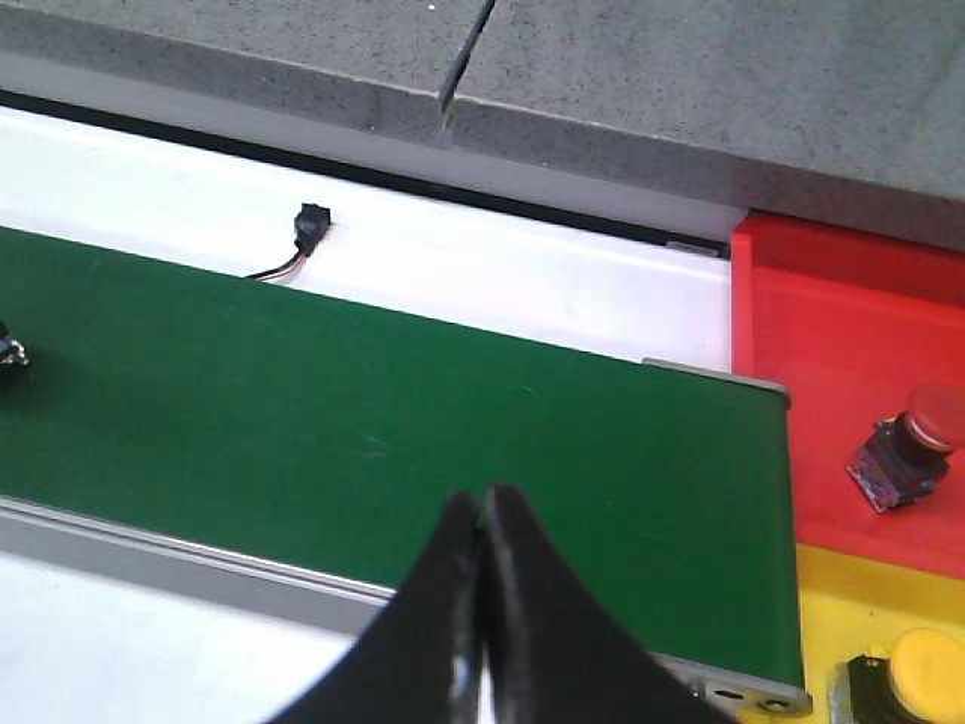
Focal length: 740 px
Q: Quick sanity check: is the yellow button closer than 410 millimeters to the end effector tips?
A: yep
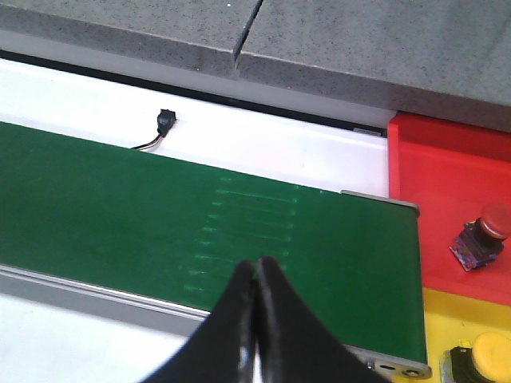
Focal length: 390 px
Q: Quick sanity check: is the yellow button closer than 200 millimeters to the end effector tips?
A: nope
